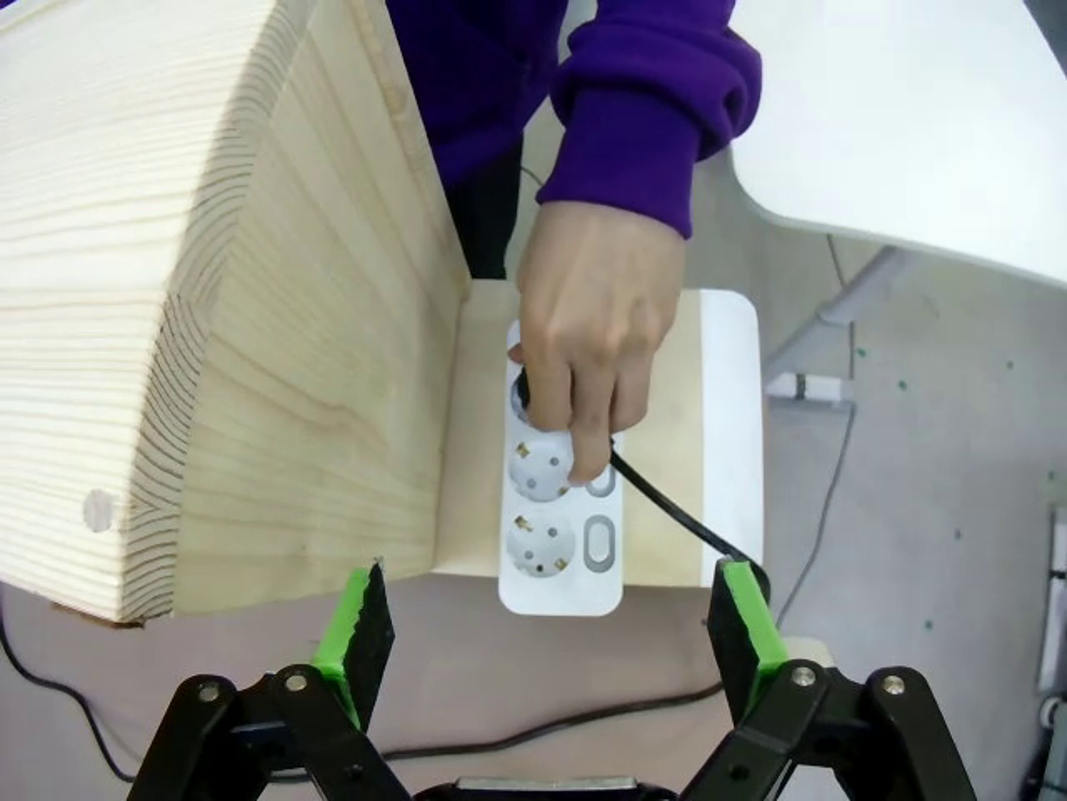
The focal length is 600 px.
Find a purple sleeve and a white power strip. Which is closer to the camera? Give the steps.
Purple sleeve: at (657, 70), depth ≈ 24.8 cm
White power strip: at (561, 529), depth ≈ 33.1 cm
Depths: 24.8 < 33.1
Answer: purple sleeve
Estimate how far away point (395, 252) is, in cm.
24.2
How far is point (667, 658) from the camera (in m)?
0.397
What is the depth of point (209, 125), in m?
0.107
